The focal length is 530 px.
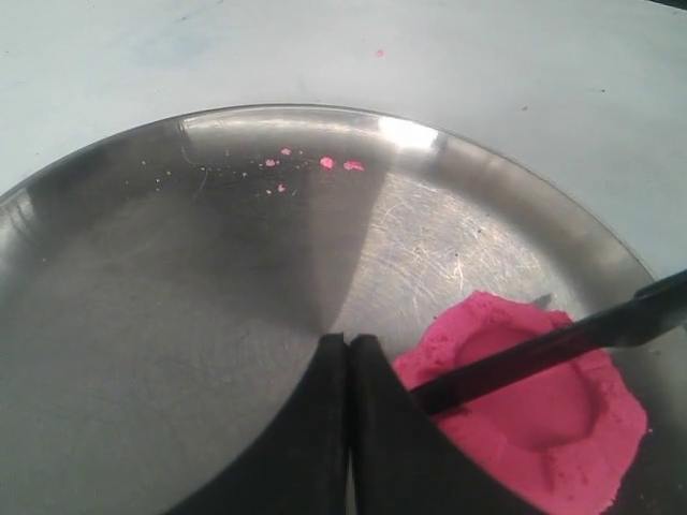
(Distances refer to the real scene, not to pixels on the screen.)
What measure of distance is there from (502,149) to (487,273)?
0.099 m

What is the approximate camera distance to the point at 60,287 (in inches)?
7.35

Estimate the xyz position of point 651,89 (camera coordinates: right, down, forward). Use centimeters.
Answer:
(21.0, -9.7, 36.2)

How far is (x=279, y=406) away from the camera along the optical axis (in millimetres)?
165

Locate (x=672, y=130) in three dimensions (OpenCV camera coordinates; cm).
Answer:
(20.0, -6.2, 32.3)

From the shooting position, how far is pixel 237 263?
207mm

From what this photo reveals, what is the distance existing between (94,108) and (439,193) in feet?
0.594

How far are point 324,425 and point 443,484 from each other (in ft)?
0.070

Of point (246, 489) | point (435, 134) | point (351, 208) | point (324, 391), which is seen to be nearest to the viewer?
point (246, 489)

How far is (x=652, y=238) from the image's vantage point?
24.5 cm

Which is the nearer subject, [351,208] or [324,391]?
[324,391]

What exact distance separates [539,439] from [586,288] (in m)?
0.103

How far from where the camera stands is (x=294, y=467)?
0.226 feet

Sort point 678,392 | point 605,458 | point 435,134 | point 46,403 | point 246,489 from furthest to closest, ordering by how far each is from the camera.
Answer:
point 435,134 > point 678,392 > point 46,403 > point 605,458 > point 246,489

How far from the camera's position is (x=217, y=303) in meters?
0.192

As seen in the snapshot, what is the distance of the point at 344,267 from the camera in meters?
0.211

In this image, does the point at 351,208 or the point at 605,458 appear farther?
the point at 351,208

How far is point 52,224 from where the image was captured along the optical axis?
0.197m

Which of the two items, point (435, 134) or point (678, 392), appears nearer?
point (678, 392)

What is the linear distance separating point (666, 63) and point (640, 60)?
1.9 cm

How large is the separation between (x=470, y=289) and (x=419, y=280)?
2.1cm

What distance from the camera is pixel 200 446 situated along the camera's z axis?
15.3 cm

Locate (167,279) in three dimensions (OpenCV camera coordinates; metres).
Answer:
(-0.065, 0.017, 0.197)
